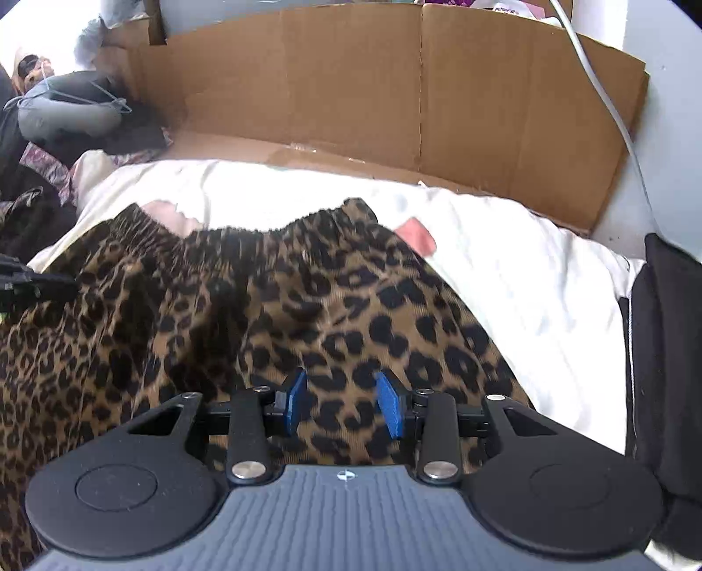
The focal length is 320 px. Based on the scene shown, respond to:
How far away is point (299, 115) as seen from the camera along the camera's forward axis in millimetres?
422

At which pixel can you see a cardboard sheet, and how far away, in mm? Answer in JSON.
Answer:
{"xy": [395, 88], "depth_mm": 321}

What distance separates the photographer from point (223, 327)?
0.716 feet

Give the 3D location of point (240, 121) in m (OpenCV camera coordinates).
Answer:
(-0.185, -0.305, 0.491)

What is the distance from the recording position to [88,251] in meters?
0.28

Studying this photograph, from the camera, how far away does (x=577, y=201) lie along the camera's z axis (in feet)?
0.94

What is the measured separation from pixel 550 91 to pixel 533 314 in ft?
0.71

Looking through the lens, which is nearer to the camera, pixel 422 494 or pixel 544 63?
pixel 422 494

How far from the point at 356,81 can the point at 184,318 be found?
0.34 meters

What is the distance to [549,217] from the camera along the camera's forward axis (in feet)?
1.05

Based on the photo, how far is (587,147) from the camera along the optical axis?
0.777ft

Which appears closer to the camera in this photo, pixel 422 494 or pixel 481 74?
pixel 422 494

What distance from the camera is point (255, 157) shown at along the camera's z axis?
1.479 feet

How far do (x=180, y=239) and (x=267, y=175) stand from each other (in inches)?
5.64

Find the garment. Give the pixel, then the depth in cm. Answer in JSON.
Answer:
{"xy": [334, 316], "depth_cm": 22.3}

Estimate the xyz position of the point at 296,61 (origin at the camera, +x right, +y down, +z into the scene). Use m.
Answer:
(-0.068, -0.320, 0.358)

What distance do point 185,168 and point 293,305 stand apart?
0.32 metres

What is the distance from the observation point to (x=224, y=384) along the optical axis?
203 millimetres

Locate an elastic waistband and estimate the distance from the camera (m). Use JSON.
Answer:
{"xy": [246, 243], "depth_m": 0.251}

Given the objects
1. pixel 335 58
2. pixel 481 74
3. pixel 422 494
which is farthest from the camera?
pixel 335 58
